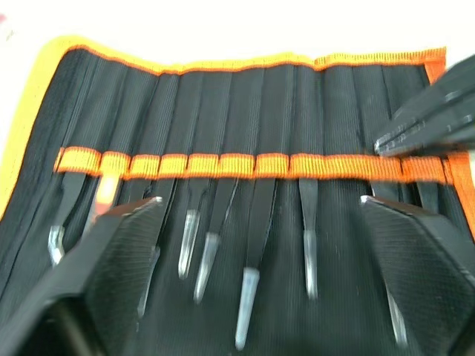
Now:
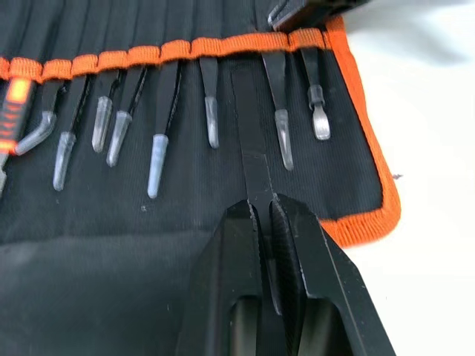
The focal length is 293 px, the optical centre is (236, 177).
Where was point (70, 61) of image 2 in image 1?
[159, 158]
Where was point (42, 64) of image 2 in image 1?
[131, 159]
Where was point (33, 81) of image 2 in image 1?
[120, 178]
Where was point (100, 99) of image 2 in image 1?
[189, 212]
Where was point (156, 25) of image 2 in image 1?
[250, 124]
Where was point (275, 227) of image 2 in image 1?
out of view
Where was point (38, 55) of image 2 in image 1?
[127, 147]
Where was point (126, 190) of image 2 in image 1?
[210, 331]
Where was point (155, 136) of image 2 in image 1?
[246, 270]
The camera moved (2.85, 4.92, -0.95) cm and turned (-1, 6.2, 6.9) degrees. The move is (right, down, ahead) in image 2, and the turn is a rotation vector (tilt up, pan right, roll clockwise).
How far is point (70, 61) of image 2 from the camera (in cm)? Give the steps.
In image 1: (159, 158)
Lens distortion: small
With the camera's turn undone = (159, 158) rotated by (1, -6.2, -6.9) degrees = (122, 164)
Parallax in y = 164 − 61 = 103 px
Pixels from centre = 164 − 177 = -13 px
Depth = (focal length × move down − pixels from centre × move ahead) ÷ parallax = (293 × 4.92 − (-13) × (-0.95)) ÷ 103 = (1441.56 − 12.35) ÷ 103 = 1429.21 ÷ 103 = 13.9 cm
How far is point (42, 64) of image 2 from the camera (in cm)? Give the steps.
In image 1: (131, 159)
Lens distortion: small
With the camera's turn undone = (131, 159) rotated by (1, -6.2, -6.9) degrees = (92, 168)
Parallax in y = 168 − 64 = 104 px
Pixels from centre = 168 − 177 = -9 px
Depth = (focal length × move down − pixels from centre × move ahead) ÷ parallax = (293 × 4.92 − (-9) × (-0.95)) ÷ 104 = (1441.56 − 8.55) ÷ 104 = 1433.01 ÷ 104 = 13.8 cm
